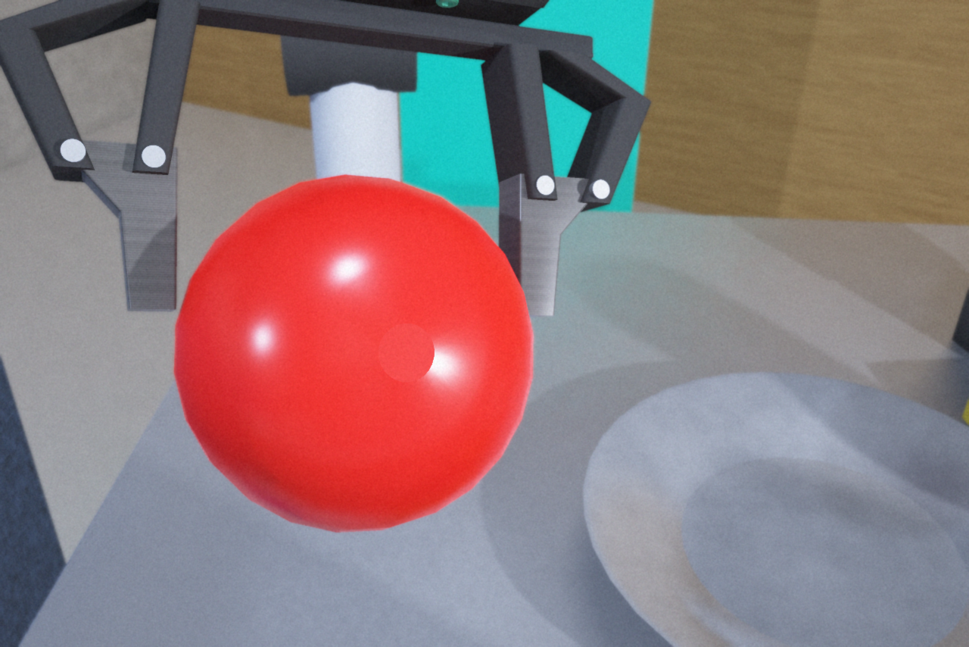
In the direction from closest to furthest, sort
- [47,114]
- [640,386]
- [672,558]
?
[47,114]
[672,558]
[640,386]

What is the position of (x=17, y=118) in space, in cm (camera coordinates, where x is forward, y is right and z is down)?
(309.2, -151.1, -66.3)

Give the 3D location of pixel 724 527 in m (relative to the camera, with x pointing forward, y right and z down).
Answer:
(0.436, 0.110, 0.093)

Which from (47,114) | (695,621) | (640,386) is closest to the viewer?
(47,114)

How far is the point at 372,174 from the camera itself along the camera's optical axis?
57.8cm

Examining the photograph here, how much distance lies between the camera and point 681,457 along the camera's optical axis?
1.538ft

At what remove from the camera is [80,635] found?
38.7 cm

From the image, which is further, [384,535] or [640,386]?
[640,386]

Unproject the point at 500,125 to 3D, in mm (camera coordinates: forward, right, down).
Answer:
(236, 4, -49)

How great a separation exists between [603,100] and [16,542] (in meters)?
0.843

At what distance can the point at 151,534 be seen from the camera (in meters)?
0.434

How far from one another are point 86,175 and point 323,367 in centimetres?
6.5

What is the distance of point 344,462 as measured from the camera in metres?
0.181

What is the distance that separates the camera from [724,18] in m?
2.564

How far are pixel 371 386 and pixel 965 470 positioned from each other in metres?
0.377

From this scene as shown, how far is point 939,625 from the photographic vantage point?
39.0cm

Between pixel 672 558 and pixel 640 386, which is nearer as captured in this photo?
pixel 672 558

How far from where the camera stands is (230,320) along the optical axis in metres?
0.181

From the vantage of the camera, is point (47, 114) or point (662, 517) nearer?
point (47, 114)

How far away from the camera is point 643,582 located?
1.281ft

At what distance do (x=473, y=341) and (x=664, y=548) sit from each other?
0.867ft

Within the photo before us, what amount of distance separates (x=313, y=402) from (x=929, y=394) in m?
0.452

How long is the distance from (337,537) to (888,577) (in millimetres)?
242
